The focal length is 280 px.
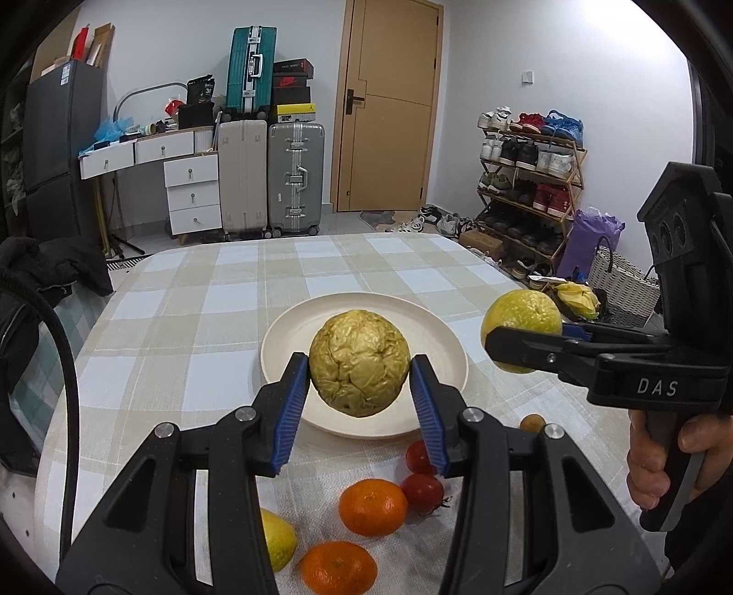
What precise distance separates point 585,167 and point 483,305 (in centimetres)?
181.8

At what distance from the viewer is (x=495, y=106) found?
216.8 centimetres

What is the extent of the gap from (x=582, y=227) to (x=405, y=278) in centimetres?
147.7

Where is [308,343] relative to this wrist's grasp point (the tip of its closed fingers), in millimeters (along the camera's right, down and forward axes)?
(-66, 39, 228)

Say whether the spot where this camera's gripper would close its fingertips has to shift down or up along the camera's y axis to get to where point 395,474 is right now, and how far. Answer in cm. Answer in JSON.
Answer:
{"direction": "down", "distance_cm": 13.7}

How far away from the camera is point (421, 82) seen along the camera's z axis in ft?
9.255

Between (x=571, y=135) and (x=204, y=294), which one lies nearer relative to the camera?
(x=204, y=294)

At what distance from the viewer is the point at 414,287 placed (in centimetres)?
53.0

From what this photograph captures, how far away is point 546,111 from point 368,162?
2.209 m

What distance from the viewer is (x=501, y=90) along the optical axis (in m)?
2.026

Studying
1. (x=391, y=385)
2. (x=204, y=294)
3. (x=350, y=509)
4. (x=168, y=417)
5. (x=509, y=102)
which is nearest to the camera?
(x=391, y=385)

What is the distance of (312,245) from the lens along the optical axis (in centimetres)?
67.2

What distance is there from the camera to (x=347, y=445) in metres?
0.243

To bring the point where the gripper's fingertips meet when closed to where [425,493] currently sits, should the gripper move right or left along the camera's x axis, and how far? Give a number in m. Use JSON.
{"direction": "right", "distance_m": 0.052}

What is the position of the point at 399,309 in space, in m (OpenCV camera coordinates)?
(0.059, 0.032, 0.417)

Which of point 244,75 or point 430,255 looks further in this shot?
point 244,75

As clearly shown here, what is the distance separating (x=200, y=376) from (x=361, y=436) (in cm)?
20.8

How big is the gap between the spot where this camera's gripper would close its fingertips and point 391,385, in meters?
0.030

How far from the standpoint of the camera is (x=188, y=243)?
6.898 ft

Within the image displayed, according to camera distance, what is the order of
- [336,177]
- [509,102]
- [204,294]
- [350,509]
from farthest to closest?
[336,177]
[509,102]
[204,294]
[350,509]

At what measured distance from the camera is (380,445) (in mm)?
245

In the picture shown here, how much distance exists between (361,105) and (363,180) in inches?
38.31

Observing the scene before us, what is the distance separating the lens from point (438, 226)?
2.891 metres

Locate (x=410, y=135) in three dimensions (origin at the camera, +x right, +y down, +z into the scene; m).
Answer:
(0.650, -1.948, 3.199)

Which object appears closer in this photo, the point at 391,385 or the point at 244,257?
the point at 391,385

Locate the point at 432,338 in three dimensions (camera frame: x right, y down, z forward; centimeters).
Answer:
(9.8, 6.9, 36.9)

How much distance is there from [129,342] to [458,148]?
11.553 feet
